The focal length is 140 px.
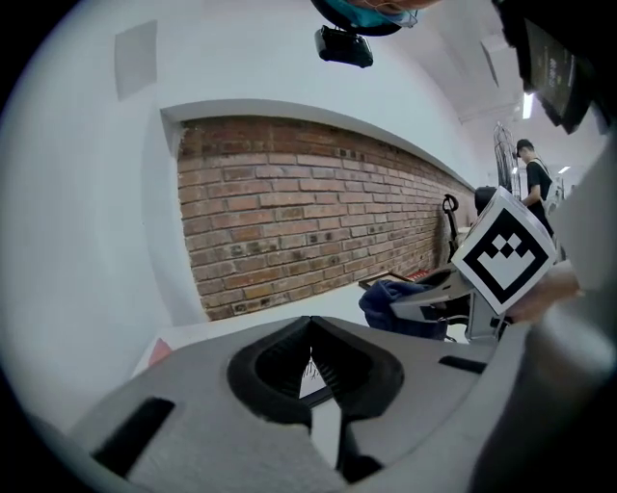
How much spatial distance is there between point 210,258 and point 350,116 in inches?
31.98

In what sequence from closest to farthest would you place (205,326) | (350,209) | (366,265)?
(205,326) → (350,209) → (366,265)

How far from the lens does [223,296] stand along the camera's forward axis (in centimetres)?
51.1

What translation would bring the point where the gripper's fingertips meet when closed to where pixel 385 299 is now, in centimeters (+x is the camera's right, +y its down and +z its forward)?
(9.5, 2.1, 7.0)

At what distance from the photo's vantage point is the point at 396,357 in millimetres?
50

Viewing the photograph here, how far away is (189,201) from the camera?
428 mm

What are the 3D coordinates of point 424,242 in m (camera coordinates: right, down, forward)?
(0.997, -0.034, 1.072)

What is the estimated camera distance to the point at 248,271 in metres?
0.544

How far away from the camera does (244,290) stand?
544 millimetres

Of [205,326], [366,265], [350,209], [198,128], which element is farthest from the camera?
[366,265]

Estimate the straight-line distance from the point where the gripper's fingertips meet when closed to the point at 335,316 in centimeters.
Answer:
25.5

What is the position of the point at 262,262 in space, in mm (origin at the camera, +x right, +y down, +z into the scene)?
(-189, 66, 565)

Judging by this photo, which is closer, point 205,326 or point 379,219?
point 205,326

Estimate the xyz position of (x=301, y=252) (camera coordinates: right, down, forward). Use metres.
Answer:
(-0.037, 0.029, 0.627)

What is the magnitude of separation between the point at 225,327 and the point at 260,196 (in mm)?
458

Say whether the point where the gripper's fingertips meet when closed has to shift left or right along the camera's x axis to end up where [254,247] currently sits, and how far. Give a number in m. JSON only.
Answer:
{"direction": "left", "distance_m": 0.226}

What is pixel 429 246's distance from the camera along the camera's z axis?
112.4 centimetres

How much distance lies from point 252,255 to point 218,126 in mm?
547

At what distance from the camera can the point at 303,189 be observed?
600 millimetres

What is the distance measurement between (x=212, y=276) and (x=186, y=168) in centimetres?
42.7

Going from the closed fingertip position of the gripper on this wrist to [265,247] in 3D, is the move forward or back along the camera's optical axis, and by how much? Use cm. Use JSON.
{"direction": "forward", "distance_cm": 45.3}

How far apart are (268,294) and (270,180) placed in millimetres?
470

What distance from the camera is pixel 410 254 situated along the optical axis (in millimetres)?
983

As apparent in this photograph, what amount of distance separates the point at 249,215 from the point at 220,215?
10.8 centimetres

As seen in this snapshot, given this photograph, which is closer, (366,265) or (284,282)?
(284,282)

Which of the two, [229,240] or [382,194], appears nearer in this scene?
[229,240]

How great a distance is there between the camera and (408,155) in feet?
2.929
